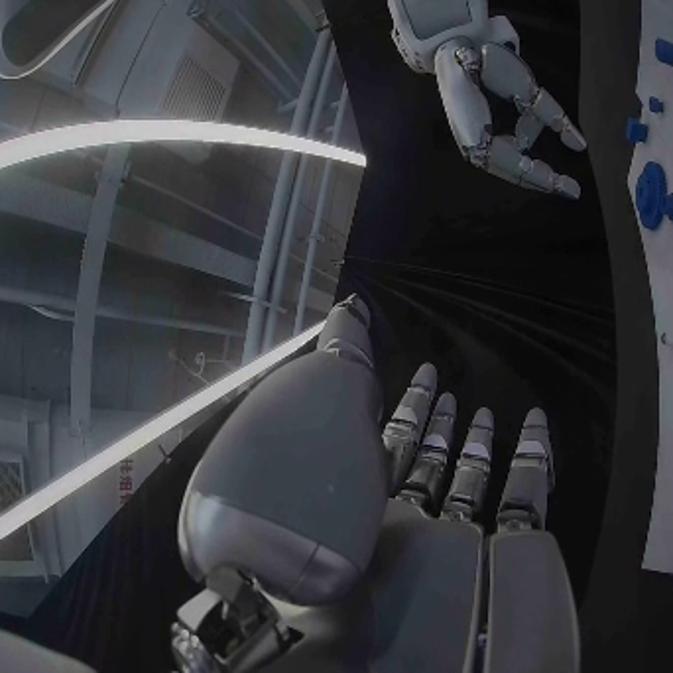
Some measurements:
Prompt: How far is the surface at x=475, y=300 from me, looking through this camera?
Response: About 1.05 meters.

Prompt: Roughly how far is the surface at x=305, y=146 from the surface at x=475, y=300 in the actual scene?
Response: About 1.57 meters.

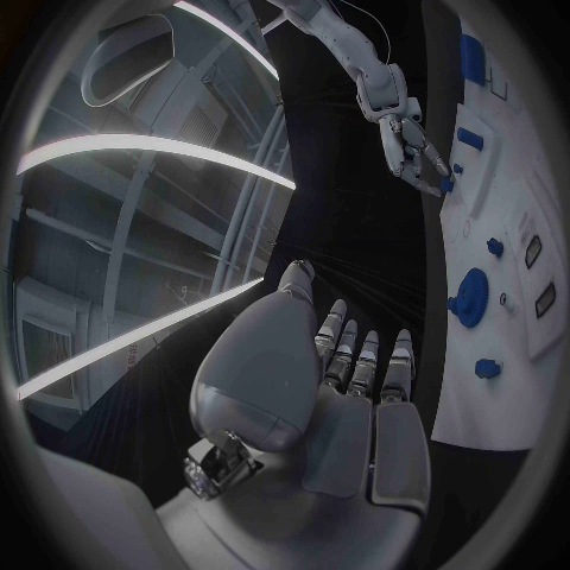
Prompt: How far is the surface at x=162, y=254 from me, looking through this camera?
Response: About 1.83 meters.

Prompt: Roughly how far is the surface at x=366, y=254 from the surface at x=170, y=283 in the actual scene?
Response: About 2.55 meters.

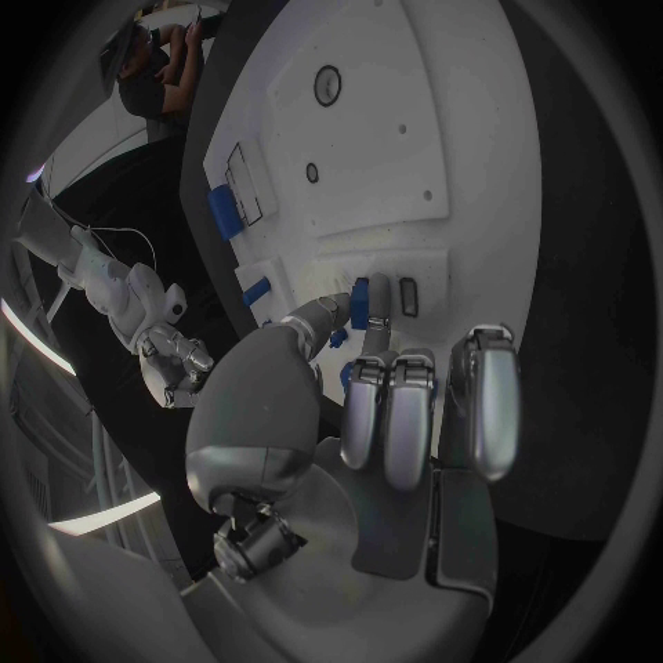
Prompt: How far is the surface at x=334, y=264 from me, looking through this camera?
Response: About 0.14 meters.

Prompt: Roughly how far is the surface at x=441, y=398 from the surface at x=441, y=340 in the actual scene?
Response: About 0.06 meters.

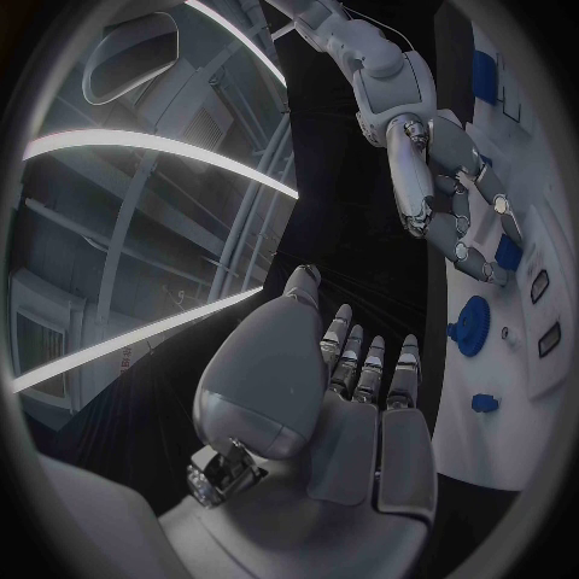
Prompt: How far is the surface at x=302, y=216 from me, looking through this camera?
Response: About 1.60 meters.

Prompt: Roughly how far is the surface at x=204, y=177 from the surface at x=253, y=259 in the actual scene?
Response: About 1.41 meters.

